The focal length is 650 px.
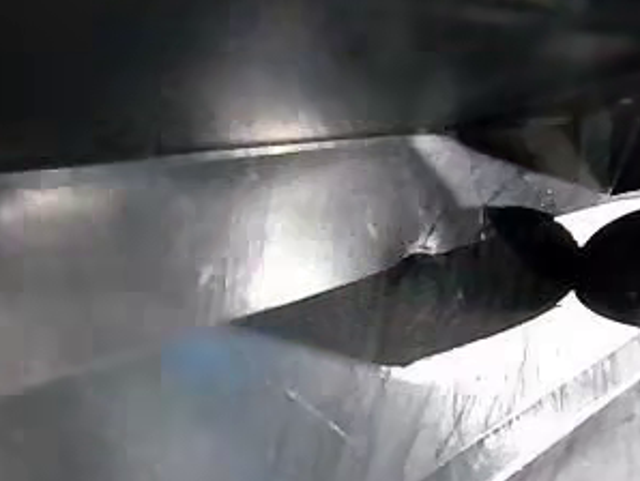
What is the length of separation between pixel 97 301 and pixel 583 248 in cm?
7.3

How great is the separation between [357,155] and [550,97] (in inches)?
1.04

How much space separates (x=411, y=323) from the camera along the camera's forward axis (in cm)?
9.2

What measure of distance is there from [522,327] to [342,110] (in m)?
0.05

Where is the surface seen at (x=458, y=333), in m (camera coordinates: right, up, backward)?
(0.021, -0.014, -0.097)

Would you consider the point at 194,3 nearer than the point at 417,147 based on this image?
Yes

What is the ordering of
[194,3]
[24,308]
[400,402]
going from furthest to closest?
1. [400,402]
2. [24,308]
3. [194,3]

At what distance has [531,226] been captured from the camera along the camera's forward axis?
0.10m

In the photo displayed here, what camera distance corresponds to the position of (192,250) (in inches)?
2.94

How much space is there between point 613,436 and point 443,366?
45 millimetres

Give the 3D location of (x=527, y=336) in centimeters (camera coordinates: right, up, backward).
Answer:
(3.5, -1.6, -10.5)

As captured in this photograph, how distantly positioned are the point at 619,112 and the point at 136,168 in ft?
0.26

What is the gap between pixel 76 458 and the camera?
68 millimetres

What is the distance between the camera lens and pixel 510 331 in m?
0.10

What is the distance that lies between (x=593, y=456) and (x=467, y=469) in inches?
1.26

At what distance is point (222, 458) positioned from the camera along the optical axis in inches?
2.99

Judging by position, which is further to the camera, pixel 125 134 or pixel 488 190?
pixel 488 190

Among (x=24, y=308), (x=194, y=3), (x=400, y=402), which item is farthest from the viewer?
(x=400, y=402)

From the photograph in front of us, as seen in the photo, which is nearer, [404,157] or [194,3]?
[194,3]

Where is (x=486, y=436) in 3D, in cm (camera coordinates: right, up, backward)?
(2.7, -3.1, -9.9)

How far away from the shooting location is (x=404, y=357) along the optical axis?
0.09m

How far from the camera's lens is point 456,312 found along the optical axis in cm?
9.7

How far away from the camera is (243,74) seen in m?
0.06
